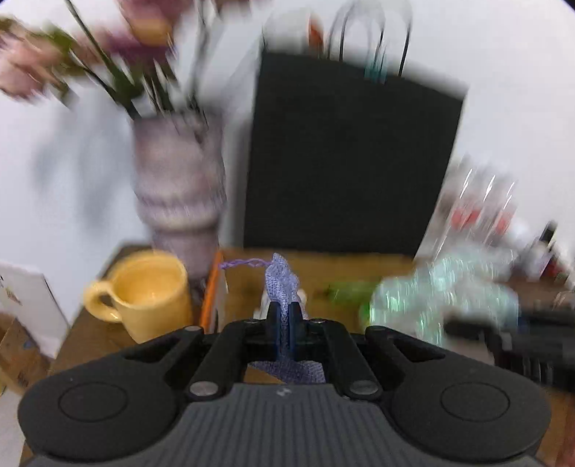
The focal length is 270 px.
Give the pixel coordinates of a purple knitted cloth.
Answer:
(282, 280)

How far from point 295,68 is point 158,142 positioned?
0.17 metres

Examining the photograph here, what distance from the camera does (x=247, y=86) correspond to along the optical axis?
34.9 cm

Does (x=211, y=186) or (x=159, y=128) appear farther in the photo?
(x=211, y=186)

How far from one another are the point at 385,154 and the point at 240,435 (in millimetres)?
317

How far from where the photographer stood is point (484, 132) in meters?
0.39

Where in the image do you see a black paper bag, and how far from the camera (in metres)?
(350, 156), 0.303 metres

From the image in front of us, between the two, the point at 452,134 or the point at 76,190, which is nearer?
the point at 452,134

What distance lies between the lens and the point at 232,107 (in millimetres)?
364

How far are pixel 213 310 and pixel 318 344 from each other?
0.652 ft

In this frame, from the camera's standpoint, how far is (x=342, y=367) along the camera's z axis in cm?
6.7

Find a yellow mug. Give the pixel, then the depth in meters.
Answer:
[149,291], 0.314 meters

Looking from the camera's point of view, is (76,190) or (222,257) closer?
(222,257)

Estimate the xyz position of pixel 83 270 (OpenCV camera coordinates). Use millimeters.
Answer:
(-481, 82, 510)

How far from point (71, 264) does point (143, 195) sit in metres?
0.41

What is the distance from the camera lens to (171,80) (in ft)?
0.75

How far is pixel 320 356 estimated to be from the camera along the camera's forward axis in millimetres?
94

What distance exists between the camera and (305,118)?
0.28 meters

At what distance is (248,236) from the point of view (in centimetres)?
35.2

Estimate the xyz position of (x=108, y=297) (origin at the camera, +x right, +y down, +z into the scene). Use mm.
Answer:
(-256, 89, 324)
